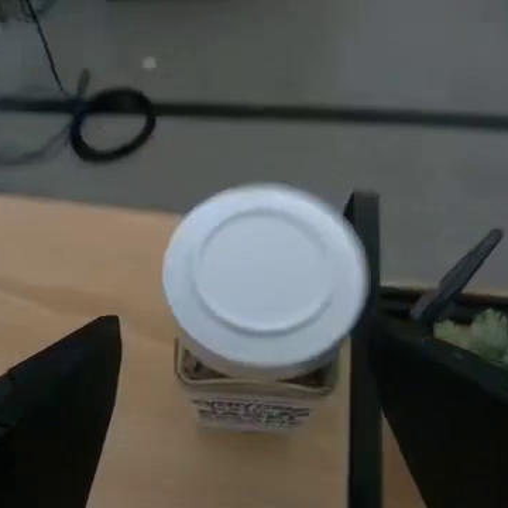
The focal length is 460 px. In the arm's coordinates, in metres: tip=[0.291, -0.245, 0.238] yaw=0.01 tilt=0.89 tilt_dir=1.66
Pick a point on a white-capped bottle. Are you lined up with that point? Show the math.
White-capped bottle: pixel (264, 304)
Where the gripper would land if it went straight down: (243, 333)
Offset right in the picture ~ 0.005 m
Offset up in the picture ~ 0.003 m
Picture right, in the arm's axes = (cos(yaw), sin(yaw)) = (cos(0.01), sin(0.01)) = (1.000, 0.010)
Picture up, in the arm's axes = (-sin(yaw), cos(yaw)) = (-0.010, 1.000)
Move = offset right * picture right + offset up * picture up = 0.005 * (1.000, 0.010) + 0.003 * (-0.010, 1.000) = (0.005, 0.003) m
Target = tip + move = (0.291, -0.245) + (0.005, 0.003) = (0.296, -0.242) m
Distance to move = sqrt(0.005**2 + 0.003**2) = 0.006 m
Lined up (within 0.02 m)? 0.006 < 0.02, so yes
